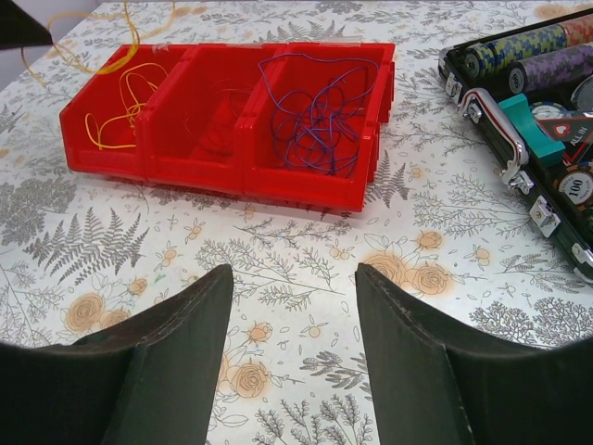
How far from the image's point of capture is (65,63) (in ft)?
2.163

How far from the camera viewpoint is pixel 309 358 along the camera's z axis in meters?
0.293

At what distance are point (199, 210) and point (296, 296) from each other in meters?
0.153

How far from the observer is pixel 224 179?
0.368 m

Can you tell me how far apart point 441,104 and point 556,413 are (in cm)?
43.9

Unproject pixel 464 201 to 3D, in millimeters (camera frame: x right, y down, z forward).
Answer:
(160, -24, 346)

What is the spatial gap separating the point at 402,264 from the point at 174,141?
283 millimetres

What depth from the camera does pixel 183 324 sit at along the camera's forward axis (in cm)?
8.7

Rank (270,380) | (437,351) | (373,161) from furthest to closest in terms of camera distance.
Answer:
1. (373,161)
2. (270,380)
3. (437,351)

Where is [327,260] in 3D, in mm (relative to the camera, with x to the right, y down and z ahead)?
(28, 31, 338)

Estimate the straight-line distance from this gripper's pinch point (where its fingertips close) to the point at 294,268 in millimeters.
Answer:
192

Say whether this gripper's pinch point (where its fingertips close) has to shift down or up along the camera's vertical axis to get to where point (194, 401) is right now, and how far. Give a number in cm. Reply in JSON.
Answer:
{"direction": "down", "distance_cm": 2.7}

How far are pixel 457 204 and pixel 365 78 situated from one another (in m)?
0.173

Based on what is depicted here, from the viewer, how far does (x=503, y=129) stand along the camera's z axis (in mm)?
312

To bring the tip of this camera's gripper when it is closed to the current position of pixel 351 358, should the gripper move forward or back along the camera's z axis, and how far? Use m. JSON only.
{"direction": "forward", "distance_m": 0.137}

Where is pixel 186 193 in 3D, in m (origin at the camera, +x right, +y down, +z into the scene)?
(-0.127, -0.038, 0.420)

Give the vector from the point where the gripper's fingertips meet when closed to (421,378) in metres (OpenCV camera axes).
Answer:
(0.026, 0.011, -0.077)

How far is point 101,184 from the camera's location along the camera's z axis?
0.457m

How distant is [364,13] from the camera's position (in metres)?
0.563

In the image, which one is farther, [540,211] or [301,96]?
[301,96]

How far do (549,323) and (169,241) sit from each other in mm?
351

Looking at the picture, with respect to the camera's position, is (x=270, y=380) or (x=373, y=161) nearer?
(x=270, y=380)

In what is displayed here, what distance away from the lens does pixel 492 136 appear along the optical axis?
1.141 ft

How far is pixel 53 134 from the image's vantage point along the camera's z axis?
1.766ft

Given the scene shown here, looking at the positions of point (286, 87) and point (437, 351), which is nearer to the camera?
point (437, 351)

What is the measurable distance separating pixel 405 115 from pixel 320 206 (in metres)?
0.158

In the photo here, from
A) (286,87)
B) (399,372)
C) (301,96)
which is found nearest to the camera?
(399,372)
